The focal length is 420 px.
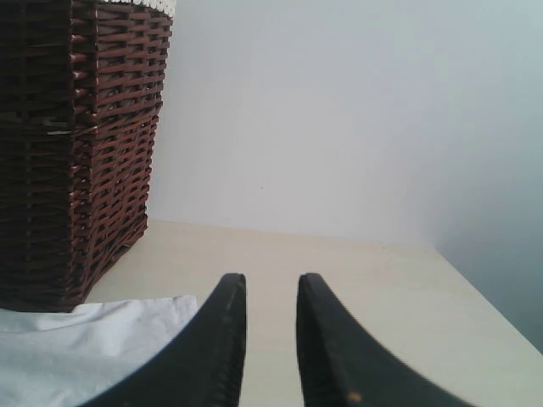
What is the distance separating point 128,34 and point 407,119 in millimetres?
420

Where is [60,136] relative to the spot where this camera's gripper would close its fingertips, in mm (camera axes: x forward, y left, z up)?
(246, 182, 75)

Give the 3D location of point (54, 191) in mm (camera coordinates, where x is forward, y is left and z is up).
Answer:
(388, 199, -4)

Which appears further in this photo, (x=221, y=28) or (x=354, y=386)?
(x=221, y=28)

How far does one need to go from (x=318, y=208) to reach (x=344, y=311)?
0.602 m

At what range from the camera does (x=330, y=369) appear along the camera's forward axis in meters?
0.072

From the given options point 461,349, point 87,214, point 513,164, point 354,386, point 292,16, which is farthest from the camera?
point 513,164

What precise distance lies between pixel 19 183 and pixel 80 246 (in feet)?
0.270

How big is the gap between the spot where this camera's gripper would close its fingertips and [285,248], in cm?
53.4

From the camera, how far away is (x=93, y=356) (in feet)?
1.279

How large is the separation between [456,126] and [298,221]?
0.288 meters

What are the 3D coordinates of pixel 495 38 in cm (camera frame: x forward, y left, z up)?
(59.9, -32.0, 21.1)

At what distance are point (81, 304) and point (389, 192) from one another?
47.5cm

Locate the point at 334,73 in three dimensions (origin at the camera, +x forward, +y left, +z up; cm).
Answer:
(61.0, -9.4, 16.6)

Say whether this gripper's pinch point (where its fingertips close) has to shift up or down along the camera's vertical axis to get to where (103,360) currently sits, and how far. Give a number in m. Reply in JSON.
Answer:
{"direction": "down", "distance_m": 0.128}

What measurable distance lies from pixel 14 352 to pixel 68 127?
0.205m

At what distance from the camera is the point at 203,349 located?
0.077 metres

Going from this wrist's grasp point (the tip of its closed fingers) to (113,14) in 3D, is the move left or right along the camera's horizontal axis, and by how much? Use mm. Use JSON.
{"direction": "left", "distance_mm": 135}

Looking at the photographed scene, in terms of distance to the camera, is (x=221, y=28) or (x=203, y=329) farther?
(x=221, y=28)

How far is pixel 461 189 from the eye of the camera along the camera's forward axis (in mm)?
685

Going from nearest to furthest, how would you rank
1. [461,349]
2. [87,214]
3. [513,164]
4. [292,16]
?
[87,214]
[461,349]
[292,16]
[513,164]

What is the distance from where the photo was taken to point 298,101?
24.54 inches

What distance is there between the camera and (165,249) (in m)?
0.589

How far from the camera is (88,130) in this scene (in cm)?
37.4

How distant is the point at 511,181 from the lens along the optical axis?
26.86 inches

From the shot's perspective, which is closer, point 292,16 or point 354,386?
point 354,386

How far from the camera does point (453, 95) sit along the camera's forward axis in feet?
2.059
